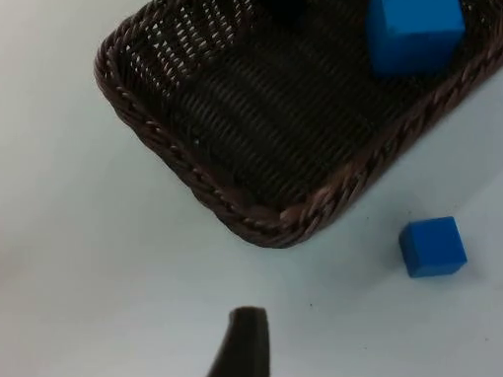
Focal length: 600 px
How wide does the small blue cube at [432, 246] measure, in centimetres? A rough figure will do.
About 4 cm
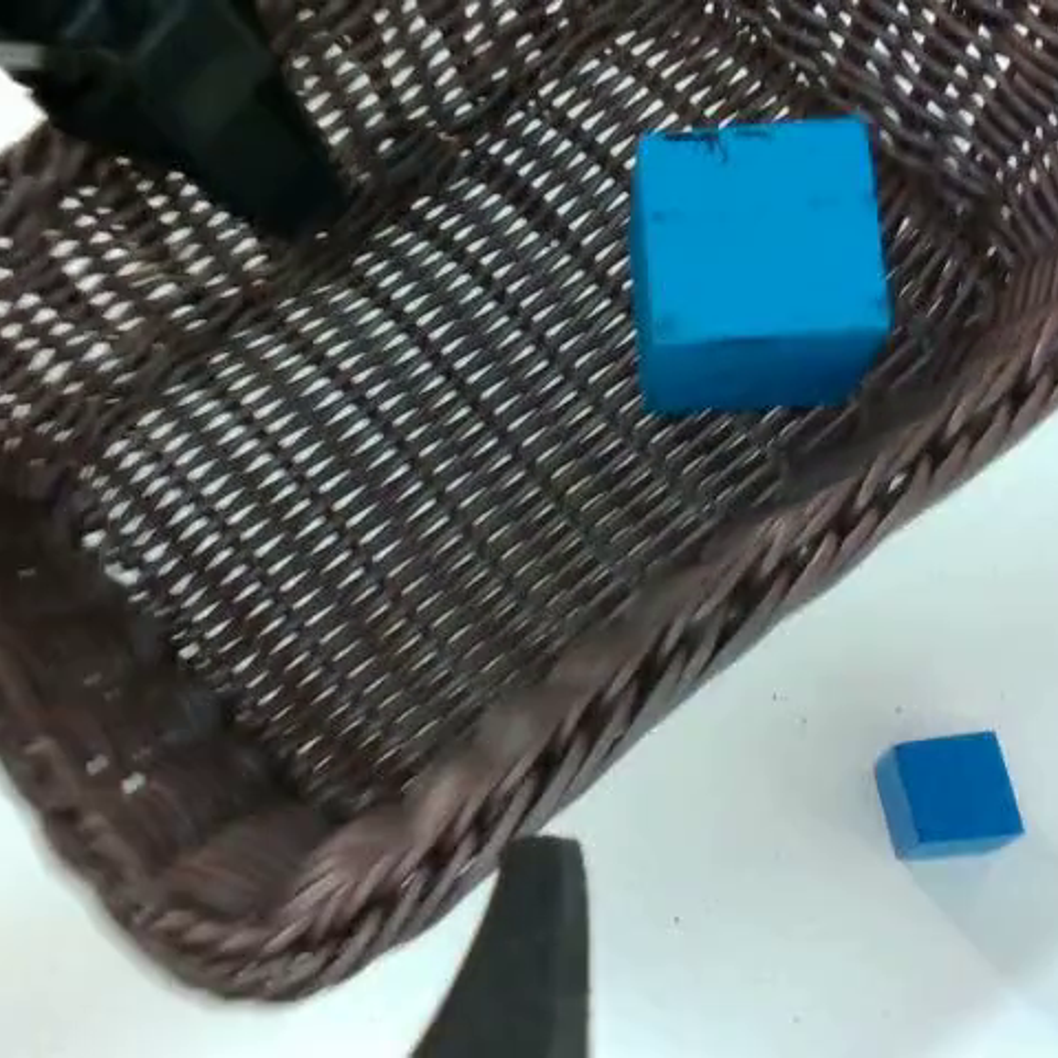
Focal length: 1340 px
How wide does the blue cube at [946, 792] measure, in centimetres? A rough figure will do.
About 3 cm
